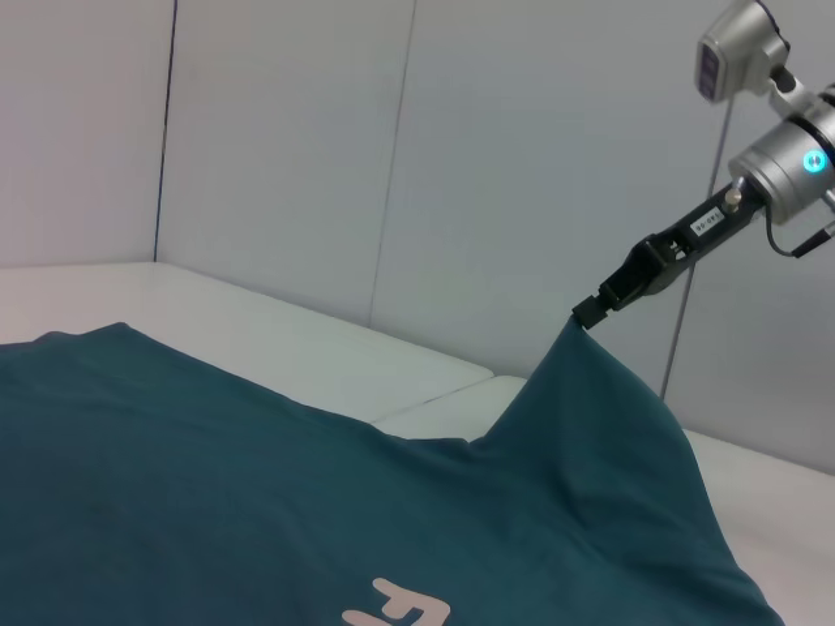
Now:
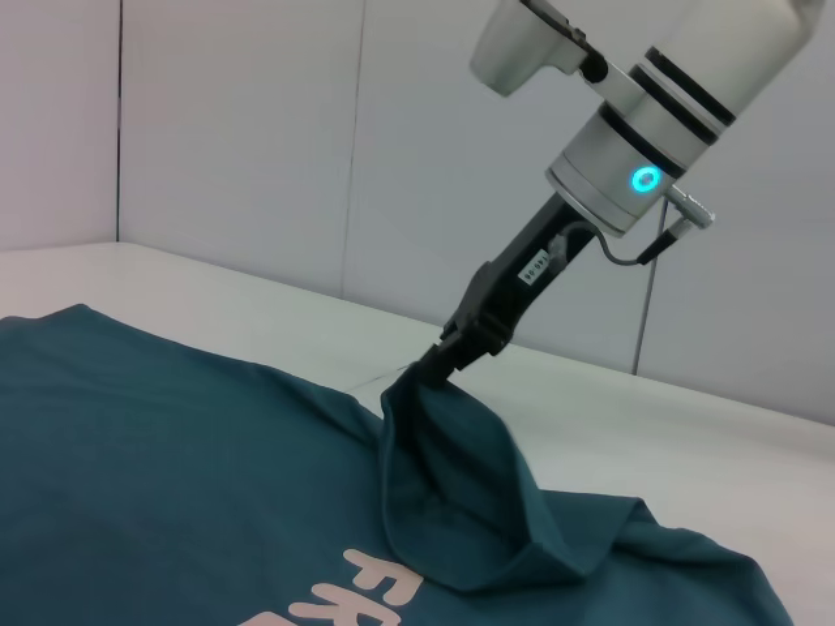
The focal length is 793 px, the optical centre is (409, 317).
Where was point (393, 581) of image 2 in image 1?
[420, 611]
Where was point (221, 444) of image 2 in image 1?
[255, 467]
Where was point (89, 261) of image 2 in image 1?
[126, 280]
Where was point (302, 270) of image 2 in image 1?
[331, 299]
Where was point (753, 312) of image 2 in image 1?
[777, 364]
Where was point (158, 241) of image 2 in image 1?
[193, 263]
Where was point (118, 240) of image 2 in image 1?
[154, 260]
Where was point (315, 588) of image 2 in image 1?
[346, 614]
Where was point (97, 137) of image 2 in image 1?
[141, 160]
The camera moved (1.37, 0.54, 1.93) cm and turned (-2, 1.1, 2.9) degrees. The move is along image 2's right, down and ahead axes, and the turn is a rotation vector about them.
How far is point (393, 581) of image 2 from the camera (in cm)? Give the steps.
Match in image 1: (420, 611)
Lens distortion: small
Corrected for the turn = (420, 611) rotated by (2, -1.1, -2.9) degrees = (419, 579)
Disparity in x = 419 - 393 = 26 px
Pixels from centre = 419 - 409 = 10 px
Depth = (focal length × move right - pixels from centre × move ahead) / disparity = (793 × 1.37 - 10 × 1.93) / 26 = (1086.41 - 19.3) / 26 = 1067.11 / 26 = 41.0 cm
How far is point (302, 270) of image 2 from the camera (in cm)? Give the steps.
Match in image 1: (331, 299)
Lens distortion: small
Corrected for the turn = (331, 299) rotated by (2, -1.1, -2.9) degrees = (314, 276)
Disparity in x = 314 - 302 = 12 px
Pixels from centre = 314 - 409 = -95 px
Depth = (focal length × move right - pixels from centre × move ahead) / disparity = (793 × 1.37 - (-95) × 1.93) / 12 = (1086.41 - (-183.35)) / 12 = 1269.76 / 12 = 105.8 cm
